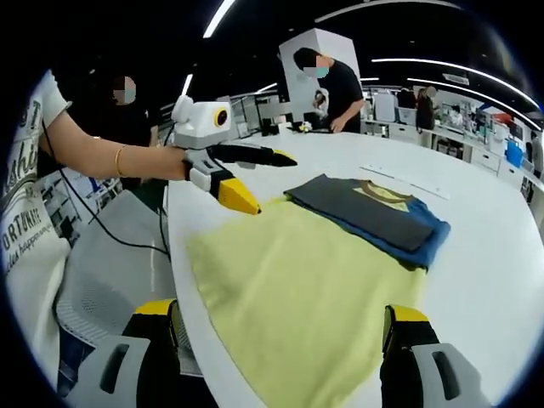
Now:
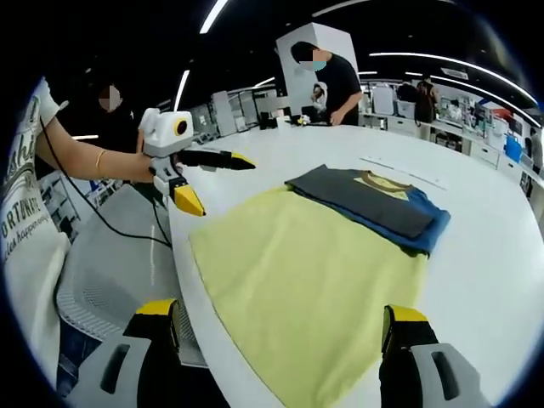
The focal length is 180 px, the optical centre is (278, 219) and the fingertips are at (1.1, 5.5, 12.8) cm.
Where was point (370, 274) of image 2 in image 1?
[368, 287]
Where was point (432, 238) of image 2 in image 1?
[431, 251]
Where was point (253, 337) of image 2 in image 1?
[249, 347]
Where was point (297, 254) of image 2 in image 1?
[294, 266]
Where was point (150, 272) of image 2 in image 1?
[149, 281]
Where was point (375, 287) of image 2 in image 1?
[373, 298]
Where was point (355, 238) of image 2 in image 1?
[353, 251]
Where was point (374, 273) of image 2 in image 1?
[372, 285]
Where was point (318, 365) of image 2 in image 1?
[313, 375]
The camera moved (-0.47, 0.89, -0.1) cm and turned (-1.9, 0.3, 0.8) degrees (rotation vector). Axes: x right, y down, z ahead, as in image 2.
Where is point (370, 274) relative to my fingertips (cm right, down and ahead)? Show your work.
Match in image 1: (368, 287)
Lens distortion: too large to triangulate
Depth by eye ≈ 18.8 cm
Right of the camera ≈ 10.9 cm
Down from the camera ≈ 6.6 cm
From the fingertips = (right, down, depth) − fingertips = (10.9, 6.6, 18.8) − (1.1, 5.5, 12.8) = (9.8, 1.1, 6.0) cm
Between the fingers? no
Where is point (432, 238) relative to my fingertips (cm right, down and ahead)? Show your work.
Match in image 1: (431, 251)
Lens distortion: too large to triangulate
Depth by eye ≈ 19.8 cm
Right of the camera ≈ 23.3 cm
Down from the camera ≈ 2.8 cm
From the fingertips = (right, down, depth) − fingertips = (23.3, 2.8, 19.8) − (1.1, 5.5, 12.8) = (22.2, -2.7, 7.0) cm
Between the fingers? no
